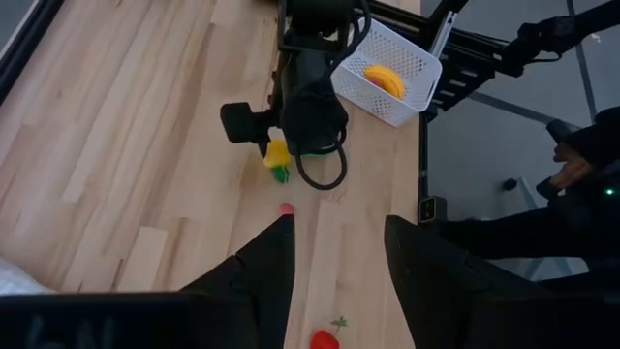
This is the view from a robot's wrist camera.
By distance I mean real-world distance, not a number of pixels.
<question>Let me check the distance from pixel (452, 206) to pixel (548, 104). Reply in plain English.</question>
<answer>The actual distance between pixel (452, 206) and pixel (548, 104) is close to 111.7 centimeters.</answer>
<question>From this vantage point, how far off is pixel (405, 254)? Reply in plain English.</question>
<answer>Seen from the camera, pixel (405, 254) lies at a depth of 8.8 centimeters.</answer>
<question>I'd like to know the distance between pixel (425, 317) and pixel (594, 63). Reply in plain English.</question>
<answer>Going straight from pixel (425, 317) to pixel (594, 63) covers 313.5 centimeters.</answer>
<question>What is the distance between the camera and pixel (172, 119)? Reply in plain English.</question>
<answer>Pixel (172, 119) sits 54.5 centimeters from the camera.</answer>
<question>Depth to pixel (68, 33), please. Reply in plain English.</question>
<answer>Pixel (68, 33) appears at a camera distance of 55.1 centimeters.</answer>
